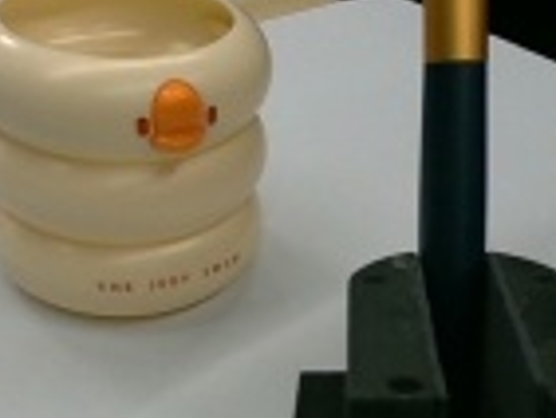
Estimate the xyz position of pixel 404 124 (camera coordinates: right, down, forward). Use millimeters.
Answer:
(71, -47, 476)

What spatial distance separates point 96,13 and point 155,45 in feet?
0.080

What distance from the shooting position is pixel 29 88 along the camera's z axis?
0.903 feet

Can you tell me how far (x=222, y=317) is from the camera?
1.075ft

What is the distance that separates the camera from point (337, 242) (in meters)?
0.373

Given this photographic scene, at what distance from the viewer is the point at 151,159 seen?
11.18 inches

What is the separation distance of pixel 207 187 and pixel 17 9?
0.298 feet

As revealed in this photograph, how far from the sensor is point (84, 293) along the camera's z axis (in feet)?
1.020

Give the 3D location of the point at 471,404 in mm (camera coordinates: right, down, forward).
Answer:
(21, 22, 92)

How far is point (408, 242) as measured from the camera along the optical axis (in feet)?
1.240

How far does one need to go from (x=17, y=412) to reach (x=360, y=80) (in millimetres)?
305

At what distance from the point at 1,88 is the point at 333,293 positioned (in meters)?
0.143

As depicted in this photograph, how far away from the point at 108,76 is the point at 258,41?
0.060m

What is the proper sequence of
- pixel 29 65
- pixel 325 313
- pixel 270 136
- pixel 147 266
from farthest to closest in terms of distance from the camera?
pixel 270 136 → pixel 325 313 → pixel 147 266 → pixel 29 65

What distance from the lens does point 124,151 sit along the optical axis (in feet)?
0.916

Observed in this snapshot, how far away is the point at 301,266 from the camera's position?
1.173ft

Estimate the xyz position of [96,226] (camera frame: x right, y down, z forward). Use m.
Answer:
(-0.059, 0.006, 0.296)

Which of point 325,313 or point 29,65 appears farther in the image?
point 325,313

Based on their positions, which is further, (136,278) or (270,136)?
(270,136)

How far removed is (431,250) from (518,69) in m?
0.494

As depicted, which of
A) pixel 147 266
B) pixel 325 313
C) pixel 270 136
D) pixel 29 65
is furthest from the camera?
pixel 270 136

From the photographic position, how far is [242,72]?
29.3 cm
